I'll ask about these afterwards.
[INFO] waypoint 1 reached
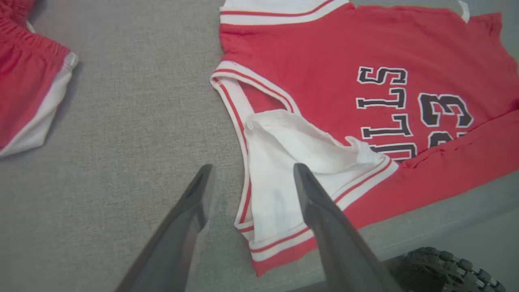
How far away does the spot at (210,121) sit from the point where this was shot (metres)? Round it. 0.18 meters
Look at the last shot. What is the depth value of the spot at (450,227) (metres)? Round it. 0.20 meters
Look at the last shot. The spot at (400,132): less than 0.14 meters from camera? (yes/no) no
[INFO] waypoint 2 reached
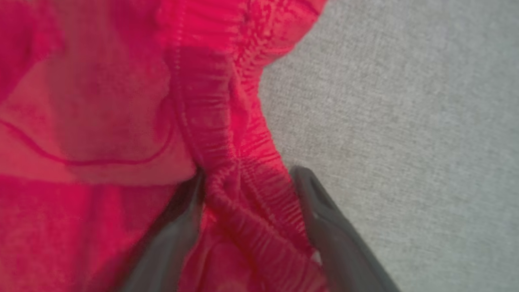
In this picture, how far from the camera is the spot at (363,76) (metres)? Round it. 0.10 meters
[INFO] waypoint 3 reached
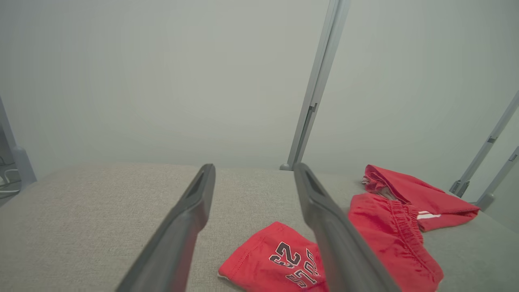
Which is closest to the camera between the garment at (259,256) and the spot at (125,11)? the garment at (259,256)
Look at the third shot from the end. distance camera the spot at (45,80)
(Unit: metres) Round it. 0.15 meters
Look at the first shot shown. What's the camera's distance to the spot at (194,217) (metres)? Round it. 0.08 meters
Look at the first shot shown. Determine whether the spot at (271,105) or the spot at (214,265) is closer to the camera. the spot at (214,265)
